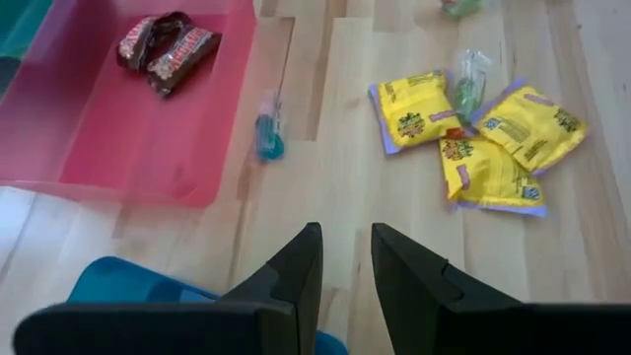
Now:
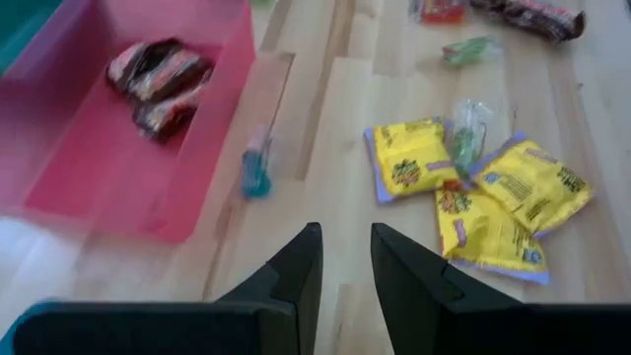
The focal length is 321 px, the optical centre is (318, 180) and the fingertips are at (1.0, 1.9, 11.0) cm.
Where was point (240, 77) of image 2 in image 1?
[246, 44]
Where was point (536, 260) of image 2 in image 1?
[534, 196]
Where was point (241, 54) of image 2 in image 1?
[244, 22]
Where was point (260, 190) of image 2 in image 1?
[275, 152]
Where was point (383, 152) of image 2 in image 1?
[388, 107]
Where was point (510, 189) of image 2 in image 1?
[509, 133]
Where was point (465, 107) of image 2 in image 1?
[465, 58]
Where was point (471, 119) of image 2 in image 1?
[471, 69]
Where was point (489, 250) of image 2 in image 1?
[491, 191]
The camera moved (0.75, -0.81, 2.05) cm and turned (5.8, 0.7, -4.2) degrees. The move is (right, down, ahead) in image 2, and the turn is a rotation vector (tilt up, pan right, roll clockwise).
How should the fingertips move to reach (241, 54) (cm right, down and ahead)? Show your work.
Match in image 1: (244, 22)
Lens distortion: small, but the point shifts too little to triangulate reliably
Depth by eye ~ 31.3 cm
Right of the camera = (x - centre x) * depth / focal length = (241 - 318) * 31.3 / 321 = -7.5 cm
Down from the camera = (y - centre y) * depth / focal length = (54 - 180) * 31.3 / 321 = -12.3 cm
From the fingertips = (right, down, depth) - fingertips = (-7.5, -12.3, 31.3) - (1.0, 1.9, 11.0) = (-8.5, -14.2, 20.3) cm
Between the fingers? no
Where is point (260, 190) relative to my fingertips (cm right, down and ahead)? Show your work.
Match in image 1: (275, 152)
Lens distortion: small
Corrected for the turn = (275, 152) rotated by (-5.8, -0.7, 4.2) degrees = (272, 181)
Disparity in x = 272 - 260 = 12 px
Pixels from centre = 272 - 318 = -46 px
Depth = (focal length * move right - pixels from centre * move ahead) / disparity = (321 * 0.75 - (-46) * 2.05) / 12 = (240.75 - (-94.3)) / 12 = 335.05 / 12 = 27.9 cm
Right of the camera = (x - centre x) * depth / focal length = (260 - 318) * 27.9 / 321 = -5.0 cm
Down from the camera = (y - centre y) * depth / focal length = (190 - 180) * 27.9 / 321 = 0.9 cm
From the fingertips = (right, down, depth) - fingertips = (-5.0, 0.9, 27.9) - (1.0, 1.9, 11.0) = (-6.0, -1.0, 16.9) cm
Between the fingers? no
